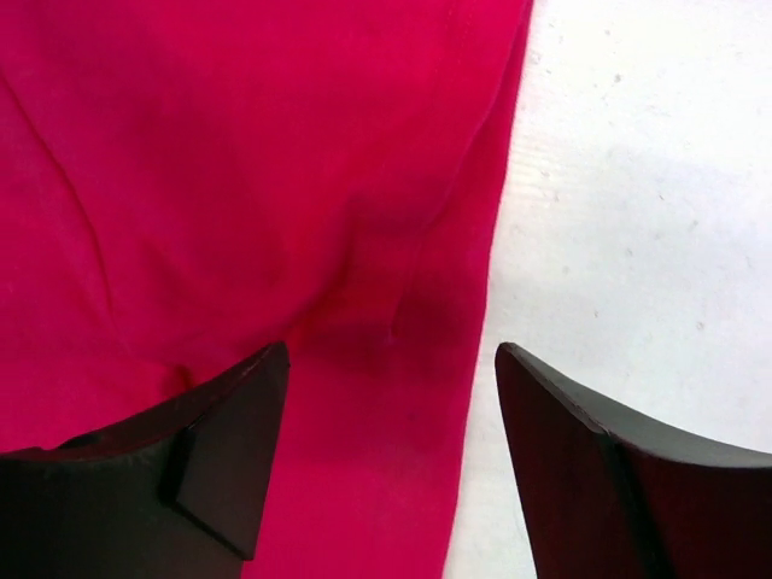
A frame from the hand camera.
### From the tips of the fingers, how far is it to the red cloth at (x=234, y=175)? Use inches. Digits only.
3.1

